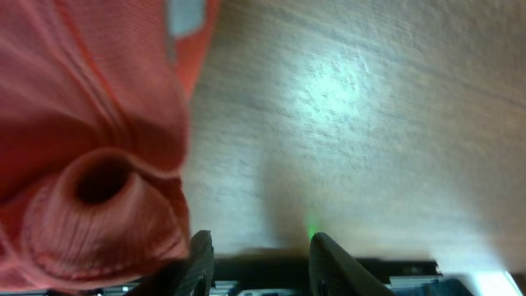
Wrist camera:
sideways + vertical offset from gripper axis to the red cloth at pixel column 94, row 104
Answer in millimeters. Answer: left by 61 and up by 45
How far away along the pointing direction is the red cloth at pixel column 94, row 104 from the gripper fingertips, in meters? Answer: 0.022
